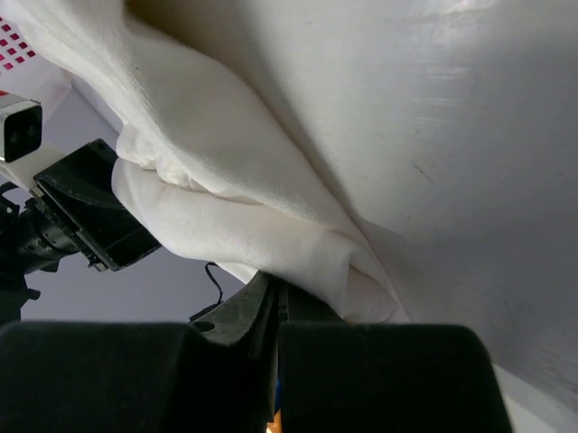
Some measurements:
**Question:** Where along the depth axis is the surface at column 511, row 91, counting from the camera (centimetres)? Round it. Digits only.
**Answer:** 4

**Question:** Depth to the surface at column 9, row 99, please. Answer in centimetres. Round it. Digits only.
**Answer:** 28

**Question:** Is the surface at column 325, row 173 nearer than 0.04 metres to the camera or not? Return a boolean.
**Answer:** false

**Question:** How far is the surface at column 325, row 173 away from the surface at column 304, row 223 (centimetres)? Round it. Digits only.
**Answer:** 2

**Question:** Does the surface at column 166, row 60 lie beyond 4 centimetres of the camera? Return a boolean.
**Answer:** true

